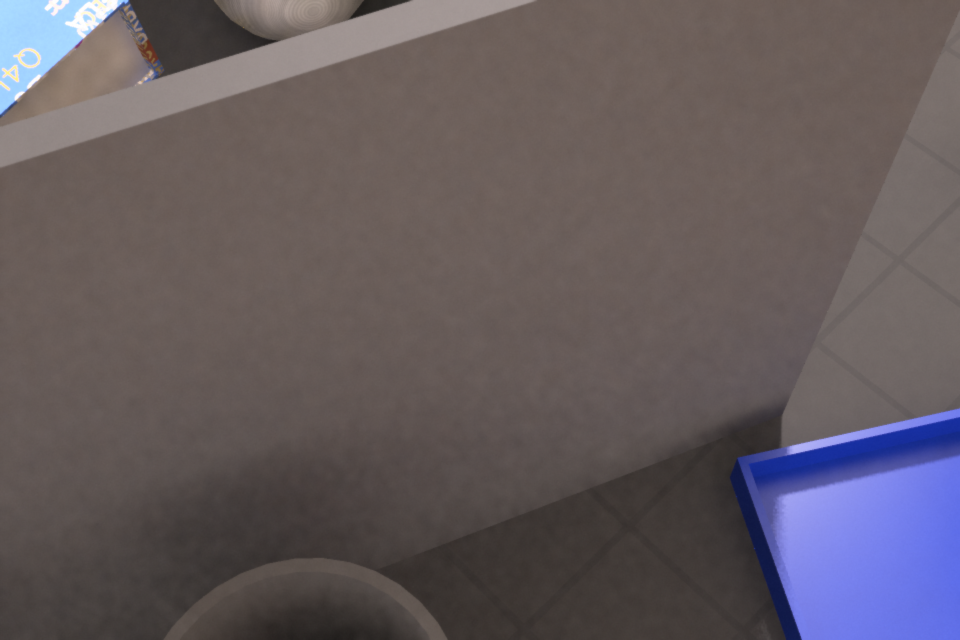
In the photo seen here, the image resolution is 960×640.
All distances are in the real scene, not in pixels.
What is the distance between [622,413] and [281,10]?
201 mm

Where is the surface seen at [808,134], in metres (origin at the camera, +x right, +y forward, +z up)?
(0.068, 0.246, 0.038)

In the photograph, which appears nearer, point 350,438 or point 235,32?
point 350,438

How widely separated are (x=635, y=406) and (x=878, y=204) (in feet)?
0.494

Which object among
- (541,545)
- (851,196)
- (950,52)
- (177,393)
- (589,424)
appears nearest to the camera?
(177,393)

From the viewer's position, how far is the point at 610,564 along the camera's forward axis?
1.196 feet

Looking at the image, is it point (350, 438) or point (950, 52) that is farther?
point (950, 52)

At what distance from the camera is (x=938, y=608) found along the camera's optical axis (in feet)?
1.153

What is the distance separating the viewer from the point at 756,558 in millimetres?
364

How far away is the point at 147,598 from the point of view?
31.9cm

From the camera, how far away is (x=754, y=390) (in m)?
0.359

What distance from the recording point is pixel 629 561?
14.36 inches

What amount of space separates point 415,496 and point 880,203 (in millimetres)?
209

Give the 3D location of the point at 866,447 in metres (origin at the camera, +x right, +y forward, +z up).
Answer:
(0.121, 0.373, -0.040)

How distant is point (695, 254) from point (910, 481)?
0.146 meters

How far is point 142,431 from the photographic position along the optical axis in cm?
24.6

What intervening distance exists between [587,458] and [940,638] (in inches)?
4.52

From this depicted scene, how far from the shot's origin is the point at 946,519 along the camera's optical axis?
36.5cm

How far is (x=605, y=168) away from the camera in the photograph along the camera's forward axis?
0.229 meters

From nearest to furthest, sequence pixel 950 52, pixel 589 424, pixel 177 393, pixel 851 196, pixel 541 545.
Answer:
pixel 177 393
pixel 851 196
pixel 589 424
pixel 541 545
pixel 950 52

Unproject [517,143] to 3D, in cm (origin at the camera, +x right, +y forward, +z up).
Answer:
(0.7, 21.2, 3.1)

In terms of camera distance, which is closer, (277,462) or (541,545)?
(277,462)

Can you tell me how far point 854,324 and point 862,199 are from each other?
131mm
